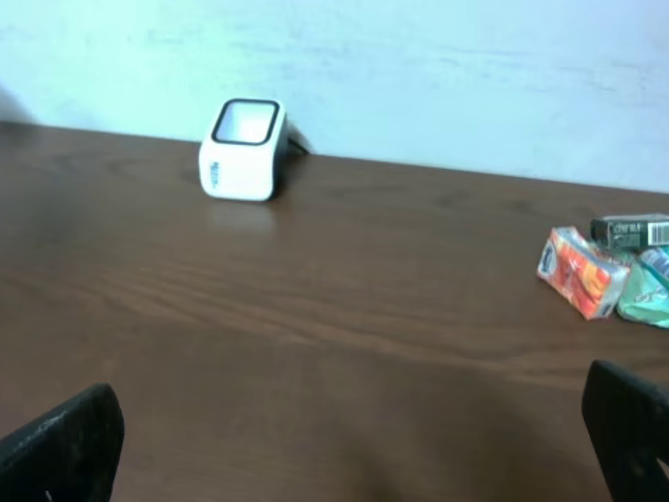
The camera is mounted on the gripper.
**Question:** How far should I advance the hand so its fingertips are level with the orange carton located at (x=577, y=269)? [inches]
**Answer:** Along the gripper's pointing direction, the orange carton located at (x=577, y=269) lies ahead of the fingertips by 10.7 in.

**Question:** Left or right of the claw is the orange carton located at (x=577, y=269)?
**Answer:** To bring the tool in line with the orange carton located at (x=577, y=269), nudge it right.

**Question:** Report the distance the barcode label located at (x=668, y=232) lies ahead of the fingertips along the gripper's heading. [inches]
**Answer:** Projected onto the approach axis, the distance from the fingertips to the barcode label located at (x=668, y=232) comes to 11.1 in.

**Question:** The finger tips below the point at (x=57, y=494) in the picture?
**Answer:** No.

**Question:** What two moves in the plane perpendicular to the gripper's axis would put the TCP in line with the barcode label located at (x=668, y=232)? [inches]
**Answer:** The sideways and vertical offset from the gripper's axis to the barcode label located at (x=668, y=232) is 10.9 in right and 2.9 in down.

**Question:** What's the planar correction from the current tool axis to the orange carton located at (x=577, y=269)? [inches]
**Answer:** Aligning the claw with the orange carton located at (x=577, y=269) in the gripper's own frame takes 7.9 in right and 4.1 in down.

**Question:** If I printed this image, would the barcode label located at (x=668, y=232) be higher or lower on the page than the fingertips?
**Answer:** The barcode label located at (x=668, y=232) is higher in the image.

